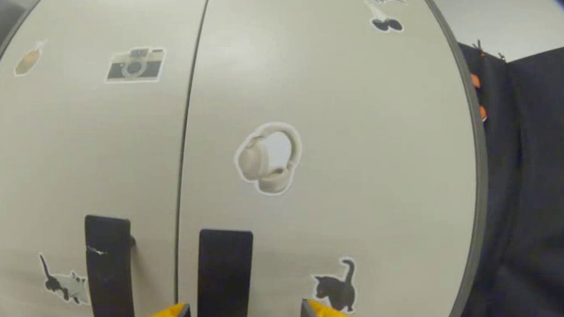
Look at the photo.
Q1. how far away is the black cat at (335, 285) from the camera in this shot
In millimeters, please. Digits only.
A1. 157

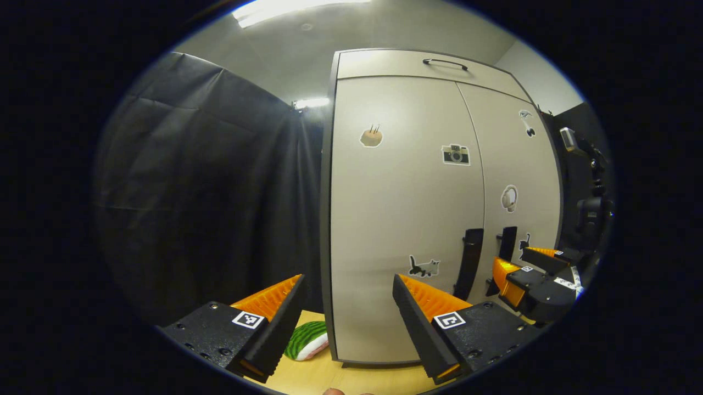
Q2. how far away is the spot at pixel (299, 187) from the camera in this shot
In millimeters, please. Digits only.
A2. 932

